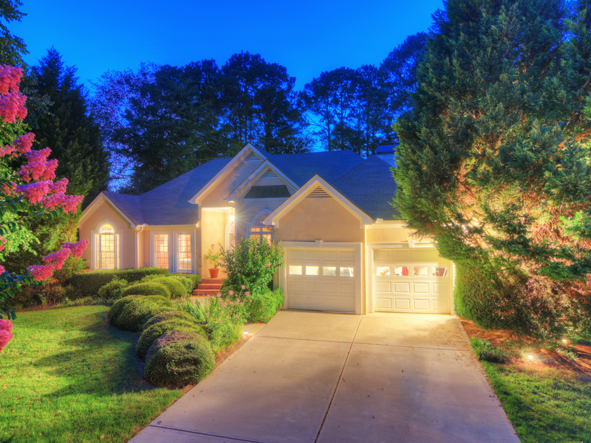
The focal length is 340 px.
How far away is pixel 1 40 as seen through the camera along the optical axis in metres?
9.41

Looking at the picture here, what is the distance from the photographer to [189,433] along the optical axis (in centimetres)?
520

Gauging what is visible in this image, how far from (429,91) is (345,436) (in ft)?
29.1

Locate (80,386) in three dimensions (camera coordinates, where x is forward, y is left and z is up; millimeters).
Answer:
(6866, 4293, -3297)

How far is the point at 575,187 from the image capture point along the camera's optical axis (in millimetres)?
7010

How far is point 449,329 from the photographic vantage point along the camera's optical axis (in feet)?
33.4

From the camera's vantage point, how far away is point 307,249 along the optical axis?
12555 millimetres

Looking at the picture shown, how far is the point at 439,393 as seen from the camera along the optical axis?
6.33 metres

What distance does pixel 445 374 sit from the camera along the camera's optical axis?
7.17 meters

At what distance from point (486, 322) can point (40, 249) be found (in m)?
16.4

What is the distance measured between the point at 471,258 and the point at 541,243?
1.63 metres

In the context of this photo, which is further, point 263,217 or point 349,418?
point 263,217

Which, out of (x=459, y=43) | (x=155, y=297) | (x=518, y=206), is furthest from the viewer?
(x=155, y=297)

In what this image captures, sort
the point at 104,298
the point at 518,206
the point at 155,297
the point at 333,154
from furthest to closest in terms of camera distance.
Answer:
1. the point at 333,154
2. the point at 104,298
3. the point at 155,297
4. the point at 518,206

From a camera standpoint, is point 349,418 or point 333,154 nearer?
point 349,418

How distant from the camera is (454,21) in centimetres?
1024

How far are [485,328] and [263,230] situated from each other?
7791mm

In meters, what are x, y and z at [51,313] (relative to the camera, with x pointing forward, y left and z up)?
(13.07, 9.26, -3.48)

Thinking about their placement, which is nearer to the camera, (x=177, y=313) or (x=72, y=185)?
(x=177, y=313)

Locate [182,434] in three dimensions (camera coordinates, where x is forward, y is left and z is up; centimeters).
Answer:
(517, 171, -323)

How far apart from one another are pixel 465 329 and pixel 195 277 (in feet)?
38.2

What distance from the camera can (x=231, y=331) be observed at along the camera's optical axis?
9211 mm

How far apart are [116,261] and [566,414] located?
18.2 metres
